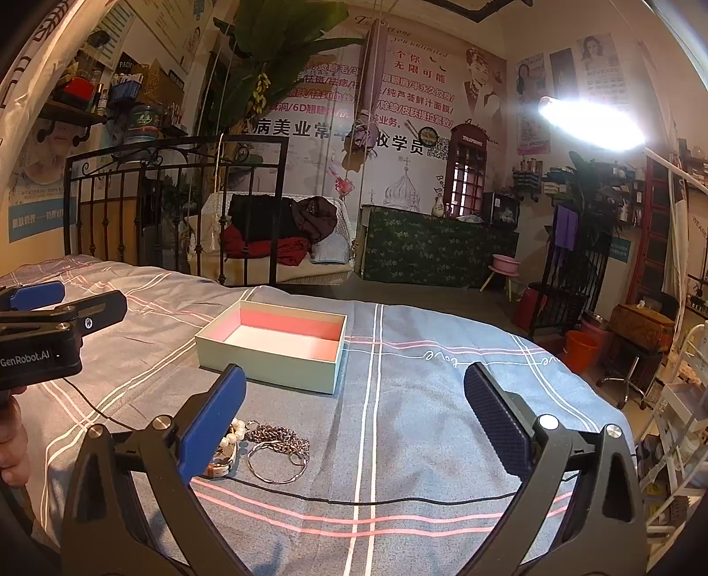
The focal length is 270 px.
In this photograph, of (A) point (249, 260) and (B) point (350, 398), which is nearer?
(B) point (350, 398)

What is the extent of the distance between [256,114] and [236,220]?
3.690 ft

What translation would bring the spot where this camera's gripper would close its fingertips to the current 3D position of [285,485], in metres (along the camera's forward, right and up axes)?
(0.055, -0.060, -0.136)

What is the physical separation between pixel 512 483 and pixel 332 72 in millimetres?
3397

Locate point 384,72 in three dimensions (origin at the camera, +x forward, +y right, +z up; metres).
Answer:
(2.448, 0.366, 2.495)

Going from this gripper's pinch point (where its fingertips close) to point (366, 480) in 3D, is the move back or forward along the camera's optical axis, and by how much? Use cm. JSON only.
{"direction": "forward", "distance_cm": 7.2}

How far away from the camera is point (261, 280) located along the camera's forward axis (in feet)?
5.248

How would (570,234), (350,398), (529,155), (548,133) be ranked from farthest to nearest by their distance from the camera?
(529,155) → (548,133) → (570,234) → (350,398)

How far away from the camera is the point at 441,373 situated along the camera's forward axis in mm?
396

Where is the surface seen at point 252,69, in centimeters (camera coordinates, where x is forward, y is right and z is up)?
(157.6, -81.9, 175.5)

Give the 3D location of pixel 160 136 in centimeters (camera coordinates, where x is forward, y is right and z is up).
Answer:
(150.9, -153.0, 118.5)

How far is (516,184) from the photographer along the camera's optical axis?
9.123ft

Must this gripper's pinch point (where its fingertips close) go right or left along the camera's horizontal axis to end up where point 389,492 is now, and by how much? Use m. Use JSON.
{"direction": "right", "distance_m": 0.030}

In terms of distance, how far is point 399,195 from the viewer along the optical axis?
115.84 inches

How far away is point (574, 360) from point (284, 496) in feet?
6.921

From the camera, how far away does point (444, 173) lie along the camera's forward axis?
2.956 meters

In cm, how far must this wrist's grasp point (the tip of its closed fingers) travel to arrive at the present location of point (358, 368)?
27.8

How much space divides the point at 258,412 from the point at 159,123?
1.955m

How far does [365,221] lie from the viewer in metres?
2.717

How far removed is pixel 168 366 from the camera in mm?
325

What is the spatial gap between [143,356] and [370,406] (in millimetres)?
352

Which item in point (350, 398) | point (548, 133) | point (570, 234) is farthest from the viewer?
point (548, 133)

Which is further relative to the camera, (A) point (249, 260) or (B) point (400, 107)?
(B) point (400, 107)

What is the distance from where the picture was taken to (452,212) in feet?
9.966

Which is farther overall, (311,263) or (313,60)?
(313,60)

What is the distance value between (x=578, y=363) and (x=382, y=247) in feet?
6.748

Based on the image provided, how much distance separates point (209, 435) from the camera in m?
0.069
